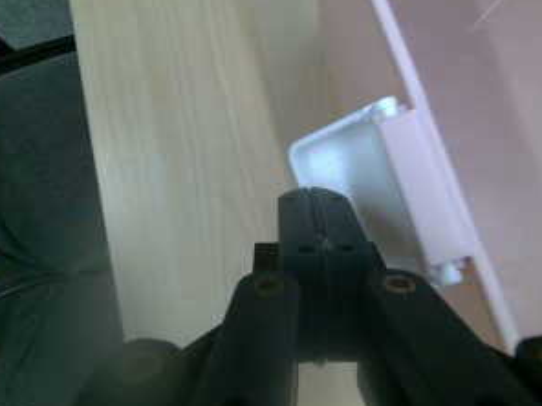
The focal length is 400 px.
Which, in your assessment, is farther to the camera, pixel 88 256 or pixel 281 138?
pixel 88 256

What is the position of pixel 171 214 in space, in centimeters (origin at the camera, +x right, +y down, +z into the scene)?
(-5.5, 0.7, 22.3)

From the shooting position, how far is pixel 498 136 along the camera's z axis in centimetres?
19.7

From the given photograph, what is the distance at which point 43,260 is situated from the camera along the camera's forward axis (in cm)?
33.5

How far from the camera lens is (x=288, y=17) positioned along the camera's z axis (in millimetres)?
220

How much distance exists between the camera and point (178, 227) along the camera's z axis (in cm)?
22.2

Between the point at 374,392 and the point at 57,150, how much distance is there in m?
0.312

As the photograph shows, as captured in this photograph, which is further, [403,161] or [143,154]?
[143,154]

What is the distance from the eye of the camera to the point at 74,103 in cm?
31.4

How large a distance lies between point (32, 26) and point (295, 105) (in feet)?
3.294

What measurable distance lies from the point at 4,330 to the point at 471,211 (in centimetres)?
33.9

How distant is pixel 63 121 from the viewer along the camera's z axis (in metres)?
0.311

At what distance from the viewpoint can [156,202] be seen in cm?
22.4

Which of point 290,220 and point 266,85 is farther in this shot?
point 266,85

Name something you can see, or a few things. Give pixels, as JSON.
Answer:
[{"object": "white latch", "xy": [383, 183]}]

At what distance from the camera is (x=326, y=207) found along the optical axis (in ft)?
0.308

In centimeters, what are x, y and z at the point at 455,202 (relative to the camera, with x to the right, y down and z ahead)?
(3.8, 0.0, 8.1)

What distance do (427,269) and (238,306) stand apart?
0.108ft
